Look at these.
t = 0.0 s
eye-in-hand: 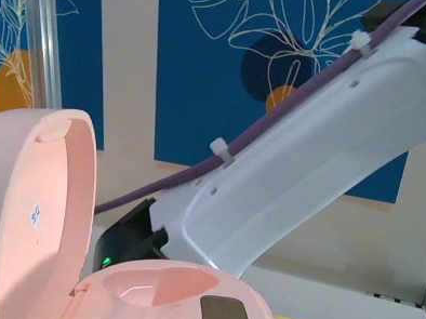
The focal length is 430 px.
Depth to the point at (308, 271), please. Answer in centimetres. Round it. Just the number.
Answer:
77
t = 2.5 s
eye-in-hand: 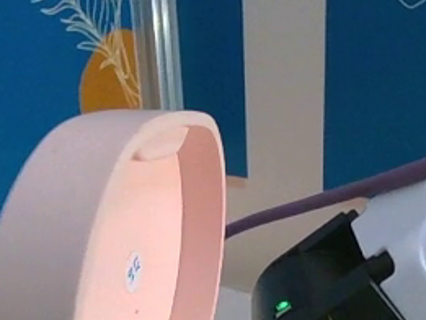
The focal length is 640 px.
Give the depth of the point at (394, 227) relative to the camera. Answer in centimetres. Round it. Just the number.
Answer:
22
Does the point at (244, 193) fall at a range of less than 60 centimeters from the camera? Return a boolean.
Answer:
false
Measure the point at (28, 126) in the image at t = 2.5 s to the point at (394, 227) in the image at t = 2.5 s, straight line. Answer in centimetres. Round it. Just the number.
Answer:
59
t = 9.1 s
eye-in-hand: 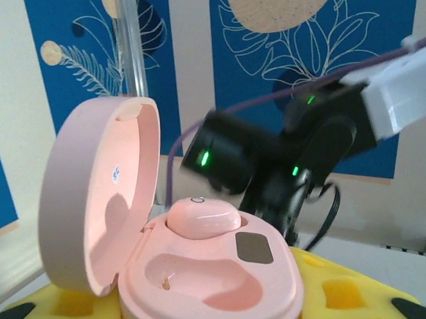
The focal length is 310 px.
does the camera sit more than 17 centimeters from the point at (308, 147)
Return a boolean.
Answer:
true
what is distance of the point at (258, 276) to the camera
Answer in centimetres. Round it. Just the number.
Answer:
7
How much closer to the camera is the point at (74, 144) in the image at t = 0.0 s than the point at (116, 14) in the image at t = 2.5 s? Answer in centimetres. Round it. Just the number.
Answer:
75
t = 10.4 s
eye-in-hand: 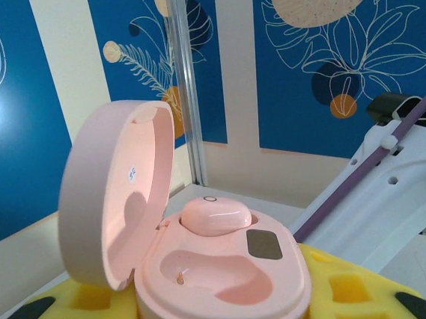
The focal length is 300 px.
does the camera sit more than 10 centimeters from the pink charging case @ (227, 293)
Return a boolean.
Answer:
false
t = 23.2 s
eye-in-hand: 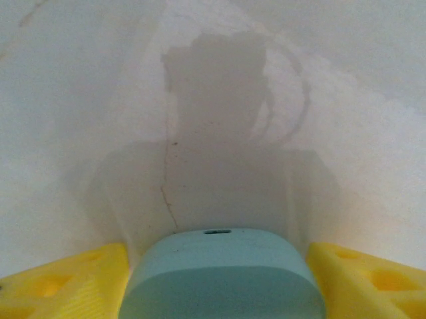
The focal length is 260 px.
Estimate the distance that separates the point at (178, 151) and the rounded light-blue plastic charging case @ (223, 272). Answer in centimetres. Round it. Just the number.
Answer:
4
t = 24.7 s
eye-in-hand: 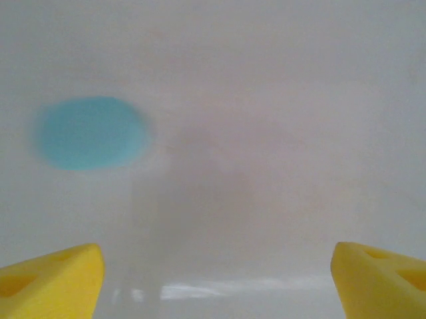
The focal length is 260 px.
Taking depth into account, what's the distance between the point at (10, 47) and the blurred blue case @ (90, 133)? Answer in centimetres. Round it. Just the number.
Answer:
7
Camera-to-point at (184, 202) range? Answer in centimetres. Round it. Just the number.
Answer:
17
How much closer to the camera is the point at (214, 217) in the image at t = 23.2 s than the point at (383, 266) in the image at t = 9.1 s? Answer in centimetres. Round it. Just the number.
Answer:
51
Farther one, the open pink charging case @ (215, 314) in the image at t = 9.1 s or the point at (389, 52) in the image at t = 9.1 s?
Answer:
point at (389, 52) in the image at t = 9.1 s
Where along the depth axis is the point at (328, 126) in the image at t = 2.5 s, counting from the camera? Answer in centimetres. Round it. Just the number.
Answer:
78
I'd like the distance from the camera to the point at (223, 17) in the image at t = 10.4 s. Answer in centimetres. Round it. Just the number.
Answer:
79
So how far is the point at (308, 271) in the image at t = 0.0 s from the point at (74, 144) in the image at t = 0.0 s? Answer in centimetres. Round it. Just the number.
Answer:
74
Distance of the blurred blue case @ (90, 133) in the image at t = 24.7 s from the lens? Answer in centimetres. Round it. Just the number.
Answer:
17
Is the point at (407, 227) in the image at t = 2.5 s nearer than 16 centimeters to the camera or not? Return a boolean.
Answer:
false
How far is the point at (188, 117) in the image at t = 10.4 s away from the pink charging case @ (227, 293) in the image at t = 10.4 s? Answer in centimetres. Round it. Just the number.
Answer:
90
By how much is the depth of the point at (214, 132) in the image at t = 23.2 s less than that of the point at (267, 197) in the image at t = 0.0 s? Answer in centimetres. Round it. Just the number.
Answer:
15
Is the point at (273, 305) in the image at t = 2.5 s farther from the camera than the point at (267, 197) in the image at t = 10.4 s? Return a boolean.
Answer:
false
